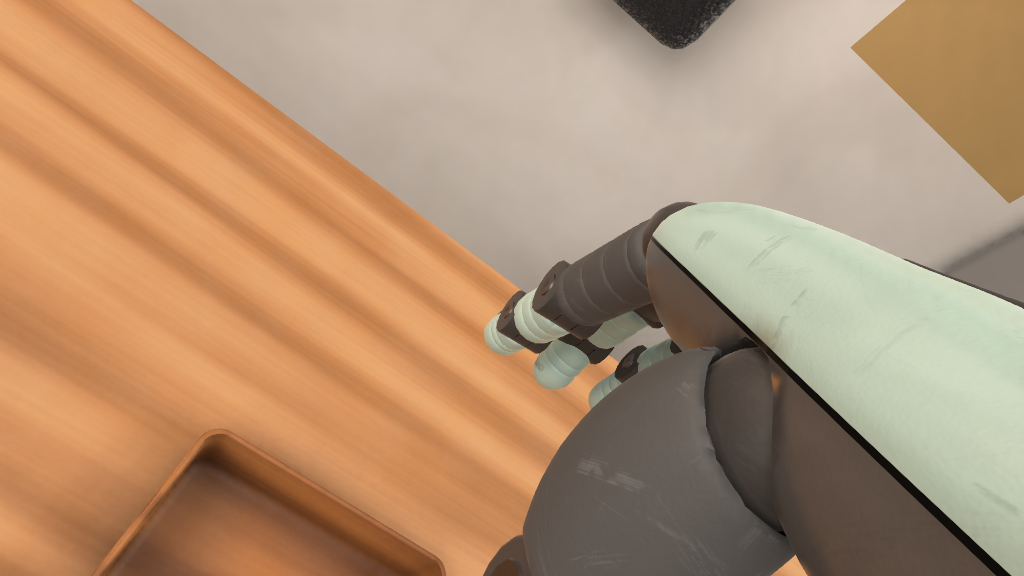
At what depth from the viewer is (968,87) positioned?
3.128 feet

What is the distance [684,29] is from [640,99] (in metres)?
0.206

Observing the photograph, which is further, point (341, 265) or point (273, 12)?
point (273, 12)

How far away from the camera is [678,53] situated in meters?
1.035

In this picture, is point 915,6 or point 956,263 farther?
point 956,263

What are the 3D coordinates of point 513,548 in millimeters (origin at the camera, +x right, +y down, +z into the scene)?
(0, 41, 100)

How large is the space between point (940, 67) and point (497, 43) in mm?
693

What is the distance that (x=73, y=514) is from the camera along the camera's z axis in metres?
0.284

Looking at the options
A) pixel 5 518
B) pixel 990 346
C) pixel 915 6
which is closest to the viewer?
pixel 990 346

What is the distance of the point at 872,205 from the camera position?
110.8cm

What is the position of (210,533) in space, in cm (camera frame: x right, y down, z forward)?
(-14.6, 11.9, 30.6)

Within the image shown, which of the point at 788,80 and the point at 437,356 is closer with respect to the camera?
the point at 437,356

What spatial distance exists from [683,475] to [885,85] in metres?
1.120

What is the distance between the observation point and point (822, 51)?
976 mm

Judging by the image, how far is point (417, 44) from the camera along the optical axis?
114.7cm

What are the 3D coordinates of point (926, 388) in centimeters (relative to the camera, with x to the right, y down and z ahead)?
(3.7, 0.9, 5.6)

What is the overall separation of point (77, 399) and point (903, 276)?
1.161 feet

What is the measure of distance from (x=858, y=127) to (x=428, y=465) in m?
0.961

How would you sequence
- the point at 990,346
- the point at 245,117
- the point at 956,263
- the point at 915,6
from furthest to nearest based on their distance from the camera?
1. the point at 956,263
2. the point at 915,6
3. the point at 245,117
4. the point at 990,346

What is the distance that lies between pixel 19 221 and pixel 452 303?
0.880 feet

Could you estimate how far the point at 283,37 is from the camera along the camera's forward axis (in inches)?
47.66

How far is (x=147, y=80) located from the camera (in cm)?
43.5

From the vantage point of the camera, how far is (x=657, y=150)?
1.151 meters
